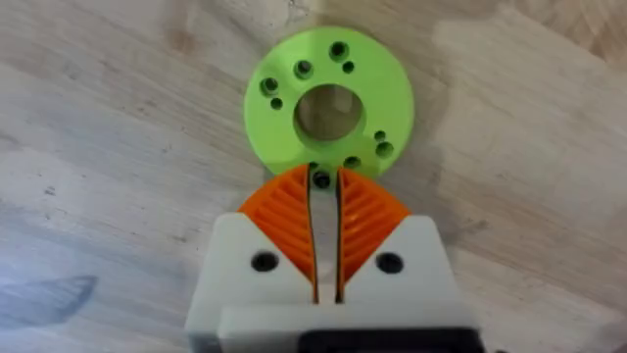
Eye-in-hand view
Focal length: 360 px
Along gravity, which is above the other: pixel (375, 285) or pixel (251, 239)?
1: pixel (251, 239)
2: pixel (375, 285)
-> 2: pixel (375, 285)
